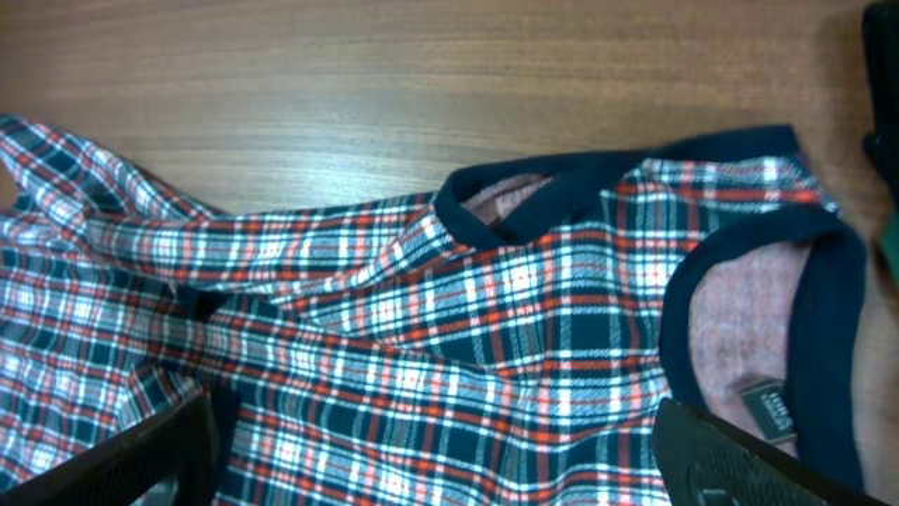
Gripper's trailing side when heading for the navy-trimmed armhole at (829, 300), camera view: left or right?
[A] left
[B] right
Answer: [A] left
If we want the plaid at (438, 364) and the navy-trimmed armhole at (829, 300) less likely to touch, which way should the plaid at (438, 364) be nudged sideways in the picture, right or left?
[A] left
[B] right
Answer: [A] left
